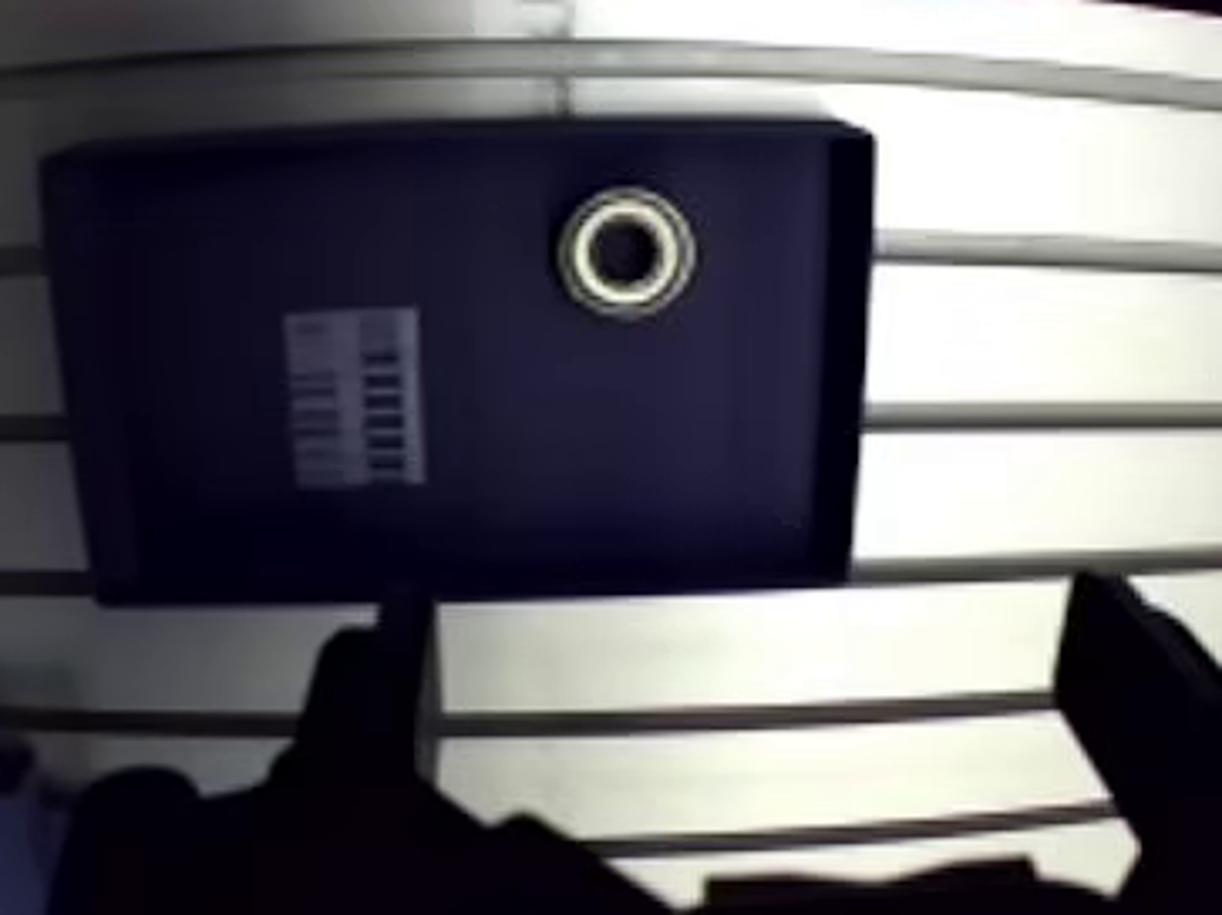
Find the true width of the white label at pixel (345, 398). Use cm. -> roughly 3.6 cm
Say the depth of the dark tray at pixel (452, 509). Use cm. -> Approximately 36.3 cm.
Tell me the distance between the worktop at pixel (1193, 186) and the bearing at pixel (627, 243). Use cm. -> About 17.3 cm.
